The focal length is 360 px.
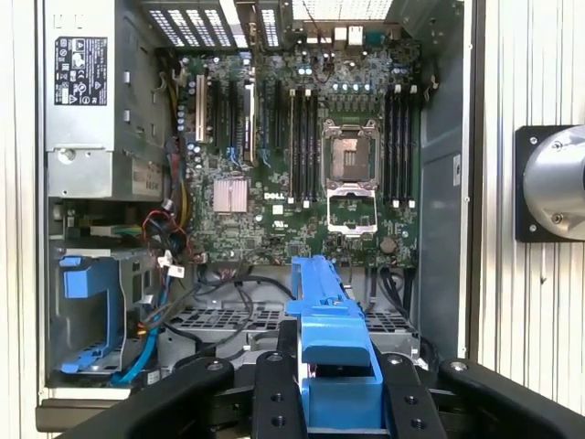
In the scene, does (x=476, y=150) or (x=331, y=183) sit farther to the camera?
(x=331, y=183)

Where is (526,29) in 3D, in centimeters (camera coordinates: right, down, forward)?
(32.3, -26.9, 49.4)

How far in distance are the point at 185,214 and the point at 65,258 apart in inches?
5.14

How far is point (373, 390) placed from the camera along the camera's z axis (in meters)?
0.10

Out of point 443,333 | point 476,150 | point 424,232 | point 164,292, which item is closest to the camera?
point 476,150

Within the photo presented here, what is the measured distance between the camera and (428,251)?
451 millimetres

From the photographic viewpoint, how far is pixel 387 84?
0.48 metres

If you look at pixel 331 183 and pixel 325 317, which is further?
pixel 331 183

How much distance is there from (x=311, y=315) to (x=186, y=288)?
1.305 feet

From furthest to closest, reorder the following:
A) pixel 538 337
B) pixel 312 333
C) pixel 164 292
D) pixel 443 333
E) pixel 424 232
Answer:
pixel 538 337 → pixel 424 232 → pixel 164 292 → pixel 443 333 → pixel 312 333

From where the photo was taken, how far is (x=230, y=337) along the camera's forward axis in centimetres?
40.7

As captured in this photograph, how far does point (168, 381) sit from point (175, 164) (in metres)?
0.35

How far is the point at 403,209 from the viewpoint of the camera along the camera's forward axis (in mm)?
484

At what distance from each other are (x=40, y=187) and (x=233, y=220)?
22.0cm

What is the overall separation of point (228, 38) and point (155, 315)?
1.126ft

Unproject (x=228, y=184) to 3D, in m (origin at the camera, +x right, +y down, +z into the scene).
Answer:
(-0.084, -0.053, 0.479)

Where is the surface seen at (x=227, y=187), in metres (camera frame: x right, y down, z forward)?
(-0.086, -0.048, 0.479)

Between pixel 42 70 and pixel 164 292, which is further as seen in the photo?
pixel 164 292

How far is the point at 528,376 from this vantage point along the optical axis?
1.676ft

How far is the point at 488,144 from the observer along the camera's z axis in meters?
0.51

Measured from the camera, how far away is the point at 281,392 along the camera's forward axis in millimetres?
93

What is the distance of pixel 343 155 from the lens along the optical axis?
1.576 feet

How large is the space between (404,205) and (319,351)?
1.339 feet
